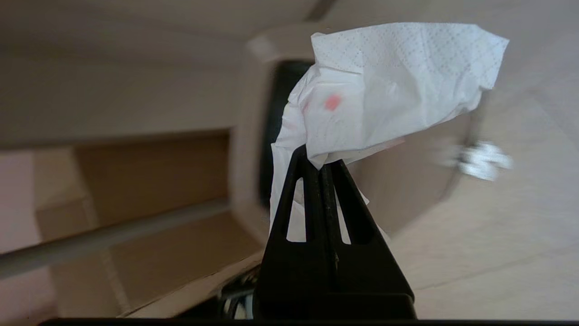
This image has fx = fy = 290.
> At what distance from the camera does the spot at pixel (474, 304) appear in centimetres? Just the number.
45.9
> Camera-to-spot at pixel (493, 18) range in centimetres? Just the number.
41.9
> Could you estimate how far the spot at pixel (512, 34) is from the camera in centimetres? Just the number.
40.7
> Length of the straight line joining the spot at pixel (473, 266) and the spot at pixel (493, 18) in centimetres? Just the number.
37.1
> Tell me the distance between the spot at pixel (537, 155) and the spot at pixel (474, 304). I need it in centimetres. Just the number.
24.8
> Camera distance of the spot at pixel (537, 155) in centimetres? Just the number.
38.8
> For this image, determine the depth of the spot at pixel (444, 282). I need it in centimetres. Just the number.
48.6
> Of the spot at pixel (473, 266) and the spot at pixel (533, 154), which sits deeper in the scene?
spot at pixel (473, 266)
